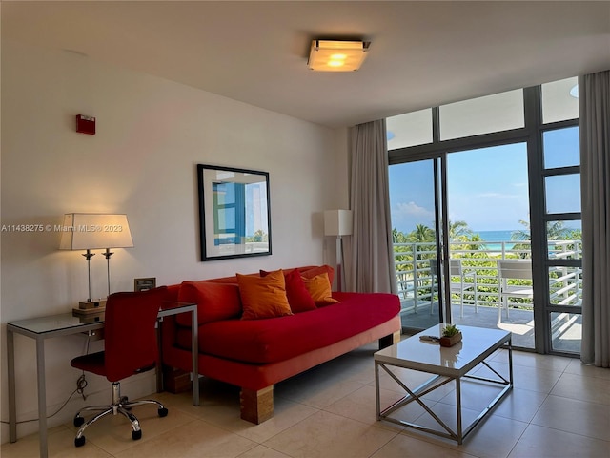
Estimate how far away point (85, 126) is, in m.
3.018
